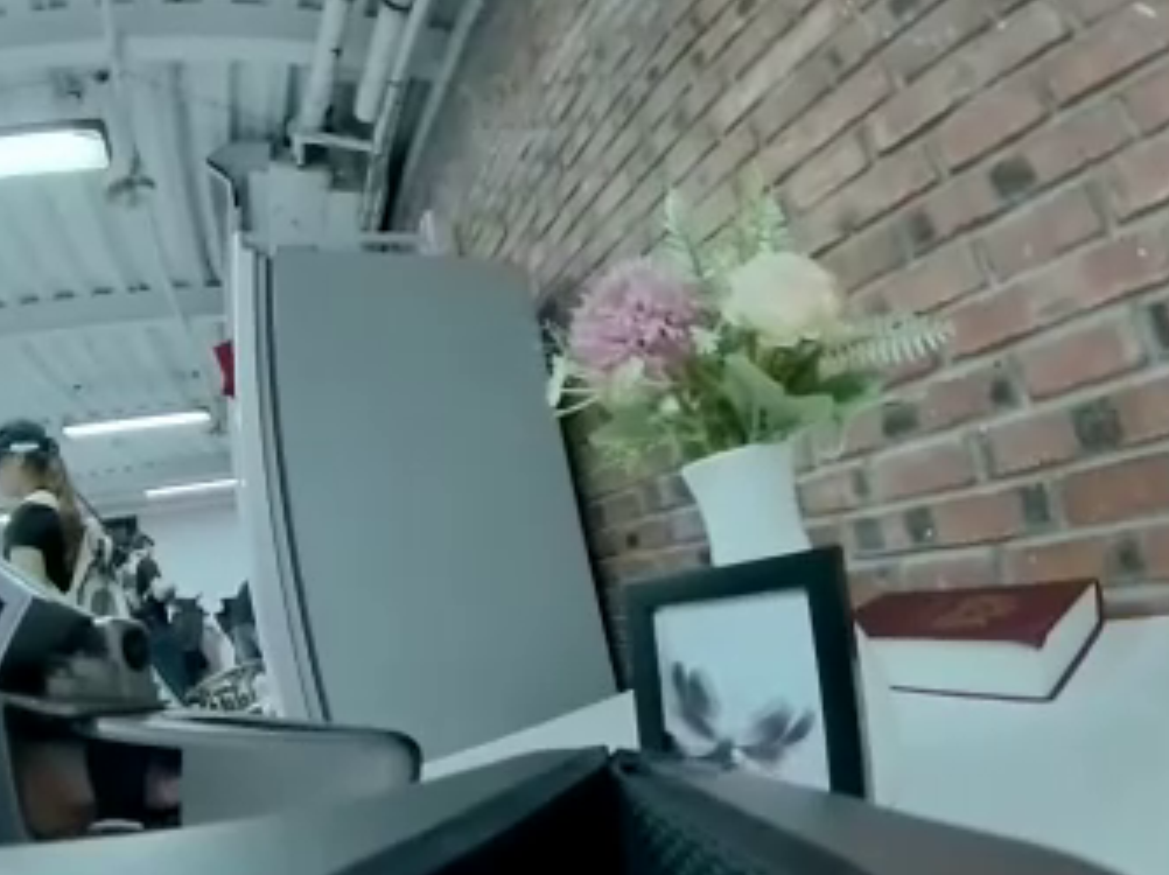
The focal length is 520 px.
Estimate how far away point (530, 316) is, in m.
1.02
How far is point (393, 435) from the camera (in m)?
0.83
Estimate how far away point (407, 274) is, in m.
0.90
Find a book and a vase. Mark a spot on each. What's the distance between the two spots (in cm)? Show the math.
Book: at (974, 638), depth ≈ 32.4 cm
Vase: at (750, 502), depth ≈ 24.9 cm
Offset in the image plane ≈ 22.3 cm
Depth offset = 32.4 - 24.9 = 7.5 cm
Distance = √(offset in the image plane² + depth offset²) = √(22.3² + 7.5²) = 23.5 cm
